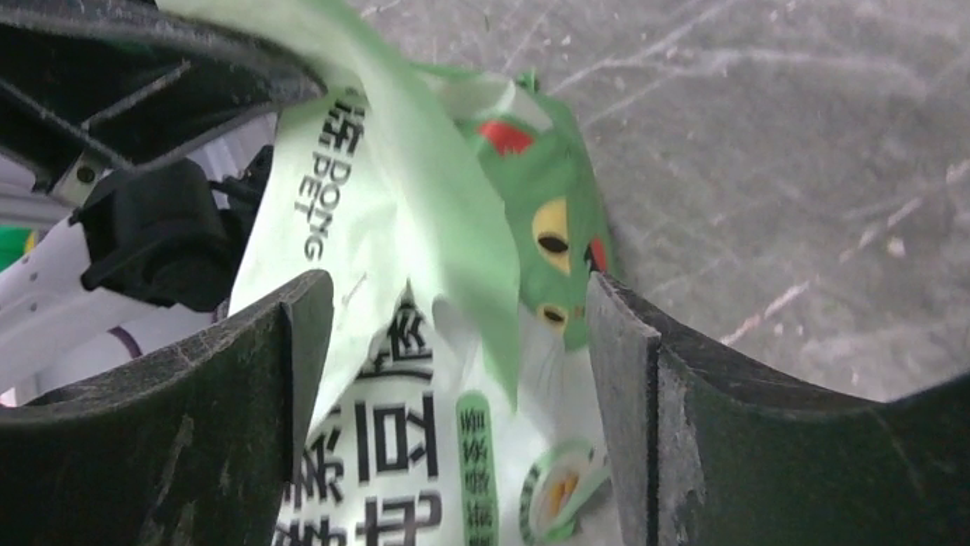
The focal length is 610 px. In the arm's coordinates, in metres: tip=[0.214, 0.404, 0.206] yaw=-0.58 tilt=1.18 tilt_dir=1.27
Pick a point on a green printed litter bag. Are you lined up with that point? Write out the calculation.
Green printed litter bag: pixel (432, 195)
Going straight down, the gripper lands at: (508, 294)
Offset right in the picture ≈ -0.015 m
Offset up in the picture ≈ 0.027 m
Picture right, in the arm's axes = (cos(yaw), sin(yaw)) = (cos(-0.58), sin(-0.58)) = (0.836, -0.548)
Picture up, in the arm's axes = (-sin(yaw), cos(yaw)) = (0.548, 0.836)
Move = offset right × picture right + offset up × picture up = -0.015 × (0.836, -0.548) + 0.027 × (0.548, 0.836) = (0.002, 0.031) m
Goal = tip + move = (0.214, 0.404) + (0.002, 0.031) = (0.216, 0.435) m
Distance to move = √(0.002² + 0.031²) = 0.031 m
Lined up (within 0.02 m)? 0.031 ≥ 0.02, so no
